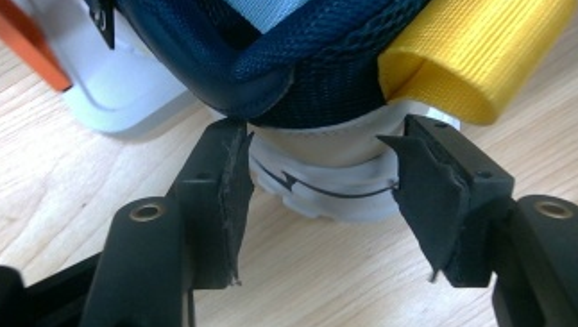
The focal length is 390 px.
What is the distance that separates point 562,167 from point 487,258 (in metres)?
0.11

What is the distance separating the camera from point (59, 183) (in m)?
0.17

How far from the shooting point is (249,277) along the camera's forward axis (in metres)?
0.16

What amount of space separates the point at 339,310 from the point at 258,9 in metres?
0.12

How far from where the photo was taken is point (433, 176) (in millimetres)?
88

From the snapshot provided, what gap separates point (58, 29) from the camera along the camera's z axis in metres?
0.18

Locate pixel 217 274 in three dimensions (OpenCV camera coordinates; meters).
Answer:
(-0.015, 0.023, 0.083)

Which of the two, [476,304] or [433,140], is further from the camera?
[476,304]

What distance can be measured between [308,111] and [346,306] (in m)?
0.09

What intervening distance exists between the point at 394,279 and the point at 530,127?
0.09 metres

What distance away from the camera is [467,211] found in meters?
0.08

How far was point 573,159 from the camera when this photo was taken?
0.524ft

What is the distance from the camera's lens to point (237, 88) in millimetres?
87

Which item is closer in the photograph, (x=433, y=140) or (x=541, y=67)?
(x=433, y=140)

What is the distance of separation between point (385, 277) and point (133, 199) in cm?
11.2

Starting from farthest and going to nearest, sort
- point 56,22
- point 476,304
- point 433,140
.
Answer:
point 56,22 → point 476,304 → point 433,140

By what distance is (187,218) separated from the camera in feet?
0.26

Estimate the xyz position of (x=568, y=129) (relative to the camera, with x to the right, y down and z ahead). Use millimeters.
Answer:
(120, -15, 162)

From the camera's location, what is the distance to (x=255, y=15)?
0.300ft

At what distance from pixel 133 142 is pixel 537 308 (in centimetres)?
16.1

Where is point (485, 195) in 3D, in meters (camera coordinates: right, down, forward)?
(0.039, 0.006, 0.076)

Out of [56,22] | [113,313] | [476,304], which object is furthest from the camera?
[56,22]
